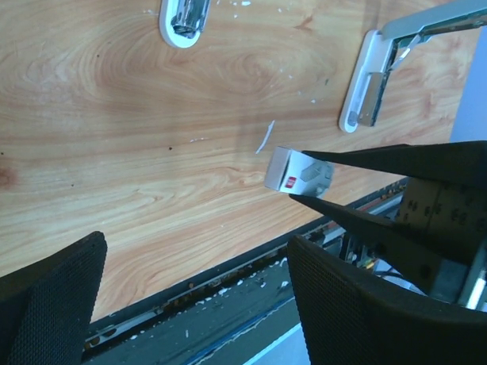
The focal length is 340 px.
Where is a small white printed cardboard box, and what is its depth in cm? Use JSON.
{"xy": [298, 174], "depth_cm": 24.1}
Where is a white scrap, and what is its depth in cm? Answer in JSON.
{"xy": [270, 126], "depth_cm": 30.0}
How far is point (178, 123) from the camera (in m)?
0.236
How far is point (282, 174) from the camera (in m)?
0.235
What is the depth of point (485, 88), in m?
0.626
